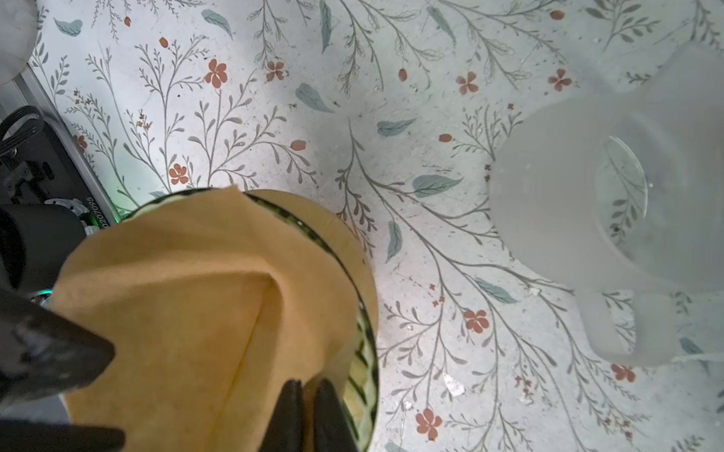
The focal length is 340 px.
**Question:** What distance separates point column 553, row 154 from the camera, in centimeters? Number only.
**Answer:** 17.3

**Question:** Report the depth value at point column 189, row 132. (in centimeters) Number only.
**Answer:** 23.9

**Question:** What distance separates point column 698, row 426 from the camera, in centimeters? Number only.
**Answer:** 24.3

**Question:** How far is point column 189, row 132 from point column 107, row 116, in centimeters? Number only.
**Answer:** 7.4

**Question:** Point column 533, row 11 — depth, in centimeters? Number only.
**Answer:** 23.0

